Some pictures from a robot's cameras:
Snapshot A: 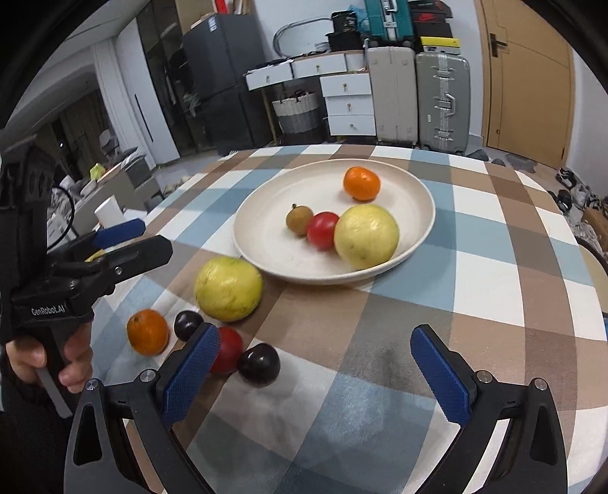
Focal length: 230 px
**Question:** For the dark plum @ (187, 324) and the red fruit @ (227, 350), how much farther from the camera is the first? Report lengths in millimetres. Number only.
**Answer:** 22

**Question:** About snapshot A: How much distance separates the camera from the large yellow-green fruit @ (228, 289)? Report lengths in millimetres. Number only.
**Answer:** 156

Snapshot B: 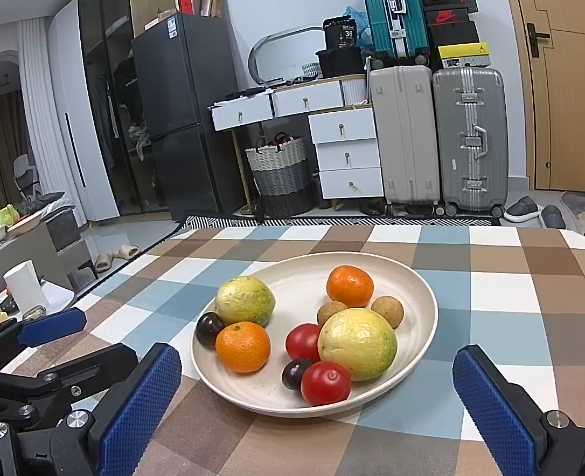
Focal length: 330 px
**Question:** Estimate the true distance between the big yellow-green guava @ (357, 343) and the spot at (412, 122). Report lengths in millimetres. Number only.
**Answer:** 1768

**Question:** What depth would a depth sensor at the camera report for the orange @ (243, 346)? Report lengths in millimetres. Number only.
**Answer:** 242

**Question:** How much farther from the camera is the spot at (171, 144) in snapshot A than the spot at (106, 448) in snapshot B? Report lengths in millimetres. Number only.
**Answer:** 2742

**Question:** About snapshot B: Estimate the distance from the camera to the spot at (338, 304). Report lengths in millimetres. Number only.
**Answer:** 273

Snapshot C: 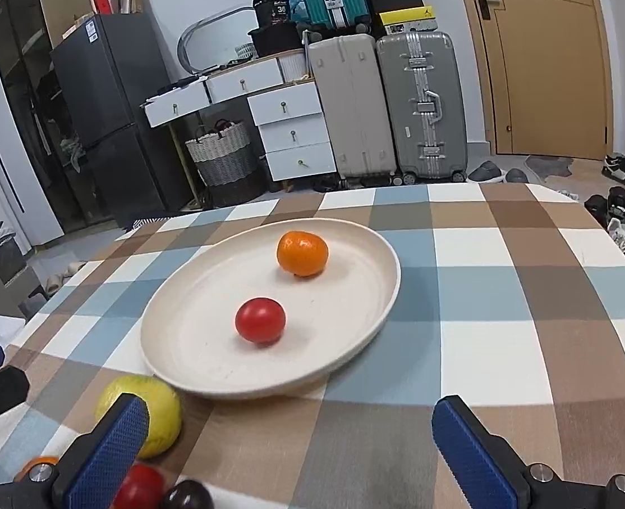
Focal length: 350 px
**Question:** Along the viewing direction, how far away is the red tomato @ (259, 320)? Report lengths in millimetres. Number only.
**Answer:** 229

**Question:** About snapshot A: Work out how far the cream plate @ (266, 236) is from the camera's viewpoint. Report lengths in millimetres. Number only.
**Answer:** 252

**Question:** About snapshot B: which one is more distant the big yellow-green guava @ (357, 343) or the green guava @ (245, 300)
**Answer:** green guava

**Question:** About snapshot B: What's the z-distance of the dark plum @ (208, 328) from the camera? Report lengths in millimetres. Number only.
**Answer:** 269

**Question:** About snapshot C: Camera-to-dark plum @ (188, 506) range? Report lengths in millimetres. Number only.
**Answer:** 123

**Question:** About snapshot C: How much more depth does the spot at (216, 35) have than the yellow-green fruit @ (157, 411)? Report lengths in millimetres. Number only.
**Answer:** 2048

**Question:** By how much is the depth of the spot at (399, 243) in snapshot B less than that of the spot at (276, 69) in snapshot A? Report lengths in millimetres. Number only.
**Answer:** 1146

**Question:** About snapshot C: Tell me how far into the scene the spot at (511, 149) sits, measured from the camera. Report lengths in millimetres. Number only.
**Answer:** 2338

